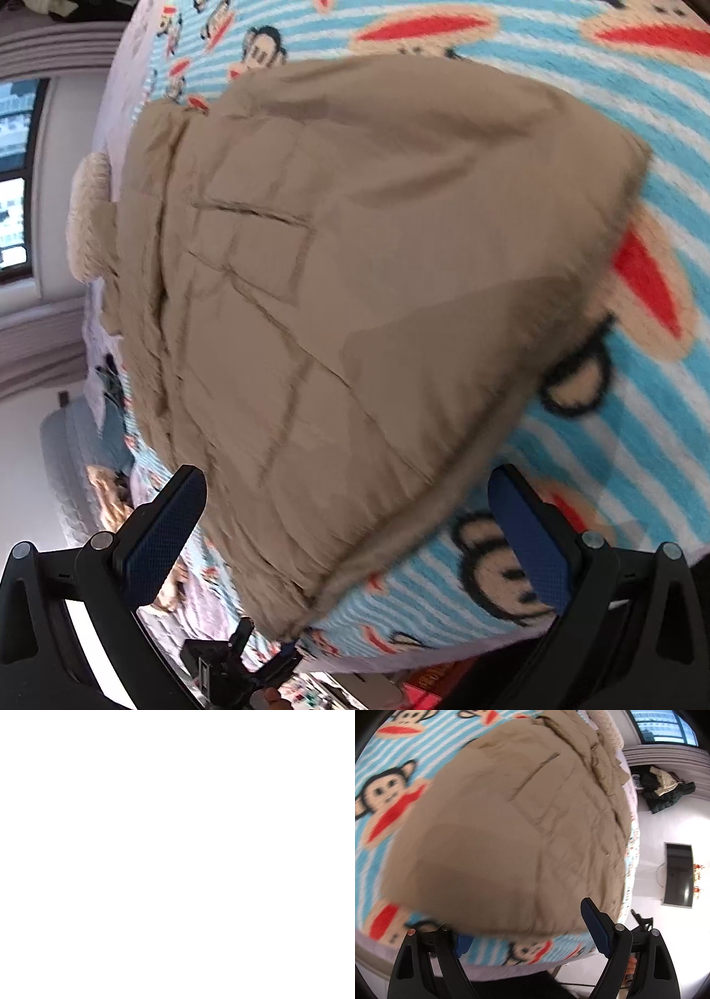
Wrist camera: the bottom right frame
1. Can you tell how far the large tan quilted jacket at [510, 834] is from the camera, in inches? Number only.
4.3
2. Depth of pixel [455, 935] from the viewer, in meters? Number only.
0.063
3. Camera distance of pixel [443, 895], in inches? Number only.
3.2
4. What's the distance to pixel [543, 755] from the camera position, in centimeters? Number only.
13.0
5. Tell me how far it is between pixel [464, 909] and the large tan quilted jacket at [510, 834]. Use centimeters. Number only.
6.9
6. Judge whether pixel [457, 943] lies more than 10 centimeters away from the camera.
No.
